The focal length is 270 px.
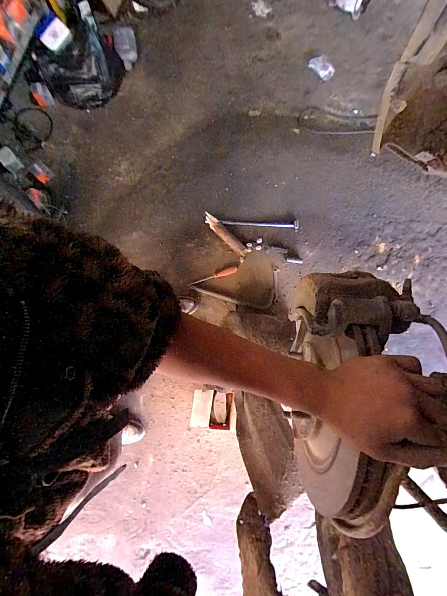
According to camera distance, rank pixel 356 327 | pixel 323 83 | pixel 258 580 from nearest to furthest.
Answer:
1. pixel 356 327
2. pixel 258 580
3. pixel 323 83

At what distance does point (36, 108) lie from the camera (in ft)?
4.980

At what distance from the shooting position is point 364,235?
1502 millimetres

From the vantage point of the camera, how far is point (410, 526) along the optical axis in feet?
4.670

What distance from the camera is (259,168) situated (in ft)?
5.134

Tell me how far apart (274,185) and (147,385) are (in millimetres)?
1285

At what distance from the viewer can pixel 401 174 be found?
1546 mm

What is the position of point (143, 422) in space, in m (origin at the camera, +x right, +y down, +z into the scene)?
(-0.387, 0.606, 1.325)

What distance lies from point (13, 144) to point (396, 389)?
1913 mm

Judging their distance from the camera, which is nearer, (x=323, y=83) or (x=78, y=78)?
(x=78, y=78)

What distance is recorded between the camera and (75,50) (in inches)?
55.53

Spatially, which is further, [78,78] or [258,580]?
[78,78]

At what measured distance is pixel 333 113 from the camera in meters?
1.799

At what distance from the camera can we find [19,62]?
4.533ft

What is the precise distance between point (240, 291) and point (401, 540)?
1.525m

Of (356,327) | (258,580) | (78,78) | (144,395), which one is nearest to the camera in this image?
(356,327)

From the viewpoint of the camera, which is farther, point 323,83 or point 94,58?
point 323,83

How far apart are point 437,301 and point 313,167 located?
99.3 centimetres

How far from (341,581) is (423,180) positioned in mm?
1793

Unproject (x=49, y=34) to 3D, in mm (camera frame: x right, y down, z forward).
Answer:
(-861, -1300, 1347)

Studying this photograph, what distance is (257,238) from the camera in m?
1.479

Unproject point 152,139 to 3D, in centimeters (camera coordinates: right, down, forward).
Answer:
(-42.5, -93.9, 162.2)

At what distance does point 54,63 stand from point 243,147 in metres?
1.121
